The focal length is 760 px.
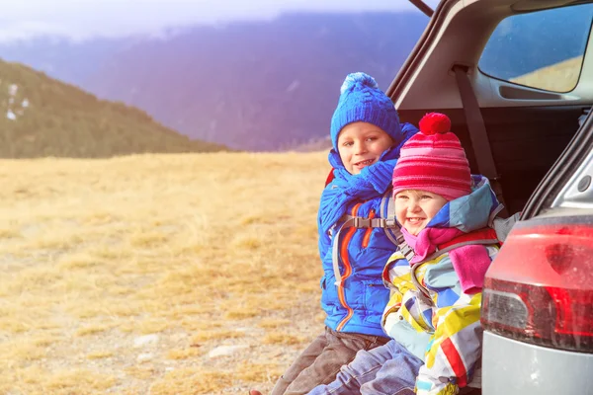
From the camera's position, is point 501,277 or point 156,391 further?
point 156,391

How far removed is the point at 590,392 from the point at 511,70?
8.09 ft

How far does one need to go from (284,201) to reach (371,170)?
37.1ft

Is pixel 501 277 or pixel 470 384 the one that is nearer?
pixel 501 277

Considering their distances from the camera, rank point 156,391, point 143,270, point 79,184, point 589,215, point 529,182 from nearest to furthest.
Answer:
point 589,215 < point 529,182 < point 156,391 < point 143,270 < point 79,184

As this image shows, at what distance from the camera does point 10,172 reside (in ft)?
61.4

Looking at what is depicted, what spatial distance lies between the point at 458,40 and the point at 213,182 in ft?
46.8

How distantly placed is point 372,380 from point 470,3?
137 cm

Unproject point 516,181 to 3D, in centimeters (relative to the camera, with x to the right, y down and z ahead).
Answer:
(102, -8, 350)

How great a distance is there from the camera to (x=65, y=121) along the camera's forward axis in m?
33.5

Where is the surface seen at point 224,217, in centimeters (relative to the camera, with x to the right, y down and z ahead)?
(-119, 34, 1255)

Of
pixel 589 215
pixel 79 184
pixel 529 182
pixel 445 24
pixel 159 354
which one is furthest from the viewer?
pixel 79 184

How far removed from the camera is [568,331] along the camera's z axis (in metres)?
1.47

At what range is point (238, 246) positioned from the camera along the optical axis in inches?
396

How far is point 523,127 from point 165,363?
3276mm

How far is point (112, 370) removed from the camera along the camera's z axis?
18.2 feet

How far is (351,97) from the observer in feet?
8.79

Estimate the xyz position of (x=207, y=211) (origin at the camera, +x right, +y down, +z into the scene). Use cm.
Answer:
(-155, 25, 1312)

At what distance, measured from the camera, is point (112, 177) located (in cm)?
1839

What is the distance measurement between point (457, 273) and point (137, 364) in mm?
4173

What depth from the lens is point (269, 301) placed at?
7312mm

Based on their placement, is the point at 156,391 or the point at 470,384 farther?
the point at 156,391

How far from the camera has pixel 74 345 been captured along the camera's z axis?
21.0 feet
